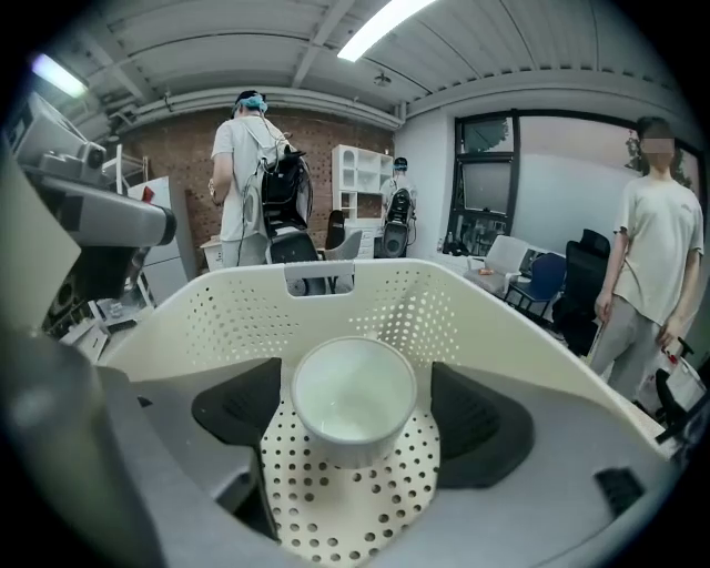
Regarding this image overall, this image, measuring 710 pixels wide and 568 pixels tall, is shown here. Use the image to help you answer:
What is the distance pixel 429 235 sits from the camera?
255.9 centimetres

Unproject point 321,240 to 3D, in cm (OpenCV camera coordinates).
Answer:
(-56.3, -68.4, 270.1)

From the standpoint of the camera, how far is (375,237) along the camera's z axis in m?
2.500

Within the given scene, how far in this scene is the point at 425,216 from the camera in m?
2.531

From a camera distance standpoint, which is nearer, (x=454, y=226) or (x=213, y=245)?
(x=213, y=245)

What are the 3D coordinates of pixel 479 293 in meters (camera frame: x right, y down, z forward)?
(0.101, 0.010, 0.118)

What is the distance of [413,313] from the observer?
20.1 centimetres

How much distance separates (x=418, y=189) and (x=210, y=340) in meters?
3.081

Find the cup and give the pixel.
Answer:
(353, 398)

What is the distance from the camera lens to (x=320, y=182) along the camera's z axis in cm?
233.0

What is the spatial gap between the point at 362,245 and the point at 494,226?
193.8cm

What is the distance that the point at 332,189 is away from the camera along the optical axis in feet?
8.028

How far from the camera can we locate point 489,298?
108 mm

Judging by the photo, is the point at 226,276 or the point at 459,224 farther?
the point at 459,224

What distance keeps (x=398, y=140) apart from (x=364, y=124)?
2.245 feet

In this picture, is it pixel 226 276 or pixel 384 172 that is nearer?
pixel 226 276

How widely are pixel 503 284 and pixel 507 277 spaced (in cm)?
10.4

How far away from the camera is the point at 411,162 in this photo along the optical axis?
244.0 cm
